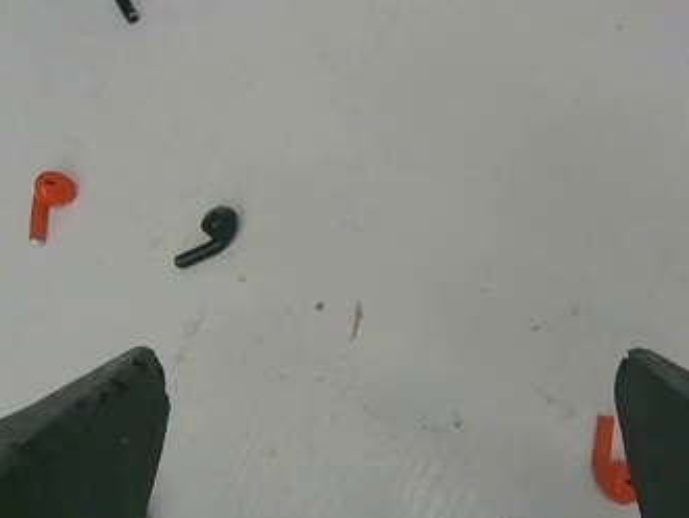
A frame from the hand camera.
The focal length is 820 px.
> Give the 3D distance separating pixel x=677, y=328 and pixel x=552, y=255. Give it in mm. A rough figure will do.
approx 56 millimeters
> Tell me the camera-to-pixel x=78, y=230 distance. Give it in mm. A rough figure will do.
The depth is 361 millimeters.
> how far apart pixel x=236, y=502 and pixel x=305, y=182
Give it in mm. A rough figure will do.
Somewhere around 133 millimeters.
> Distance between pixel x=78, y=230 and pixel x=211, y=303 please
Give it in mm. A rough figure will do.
About 72 millimeters.
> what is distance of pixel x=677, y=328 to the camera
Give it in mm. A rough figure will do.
Its depth is about 303 millimeters.
